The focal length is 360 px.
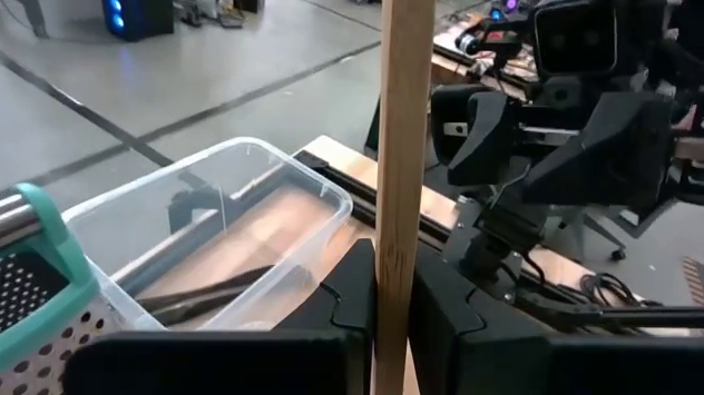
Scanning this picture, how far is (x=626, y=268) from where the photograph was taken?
2.09 metres

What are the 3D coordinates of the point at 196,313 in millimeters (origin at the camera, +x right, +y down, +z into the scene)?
(-191, 142, 441)

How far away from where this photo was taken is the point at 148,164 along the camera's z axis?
1.87m

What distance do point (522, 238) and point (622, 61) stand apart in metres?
0.34

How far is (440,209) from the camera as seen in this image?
0.69 m

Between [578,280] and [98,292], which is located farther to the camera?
[578,280]

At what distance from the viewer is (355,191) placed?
667 mm

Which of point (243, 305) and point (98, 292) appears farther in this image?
point (243, 305)

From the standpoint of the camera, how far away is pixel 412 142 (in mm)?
73

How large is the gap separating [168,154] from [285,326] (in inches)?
83.31

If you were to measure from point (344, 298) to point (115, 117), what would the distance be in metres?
2.45

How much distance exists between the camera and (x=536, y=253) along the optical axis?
66.7 cm

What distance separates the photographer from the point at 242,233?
1.818ft

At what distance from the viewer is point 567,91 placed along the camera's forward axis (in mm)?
217

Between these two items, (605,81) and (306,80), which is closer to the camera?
(605,81)

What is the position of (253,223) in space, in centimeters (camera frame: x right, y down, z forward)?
(-15.6, 4.1, 57.3)

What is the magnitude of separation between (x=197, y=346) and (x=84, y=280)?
0.806 ft

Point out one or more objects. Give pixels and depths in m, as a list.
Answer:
- handle (403, 165): 0.075 m
